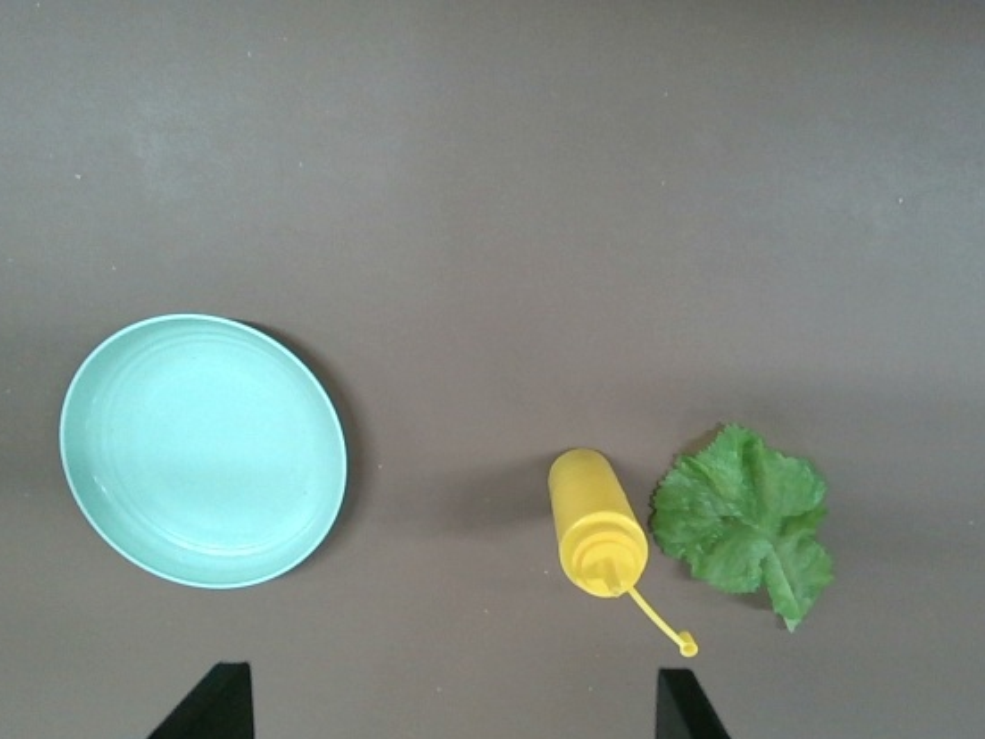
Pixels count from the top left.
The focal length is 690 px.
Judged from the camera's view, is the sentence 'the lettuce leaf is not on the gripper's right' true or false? false
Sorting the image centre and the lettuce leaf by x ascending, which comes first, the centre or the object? the centre
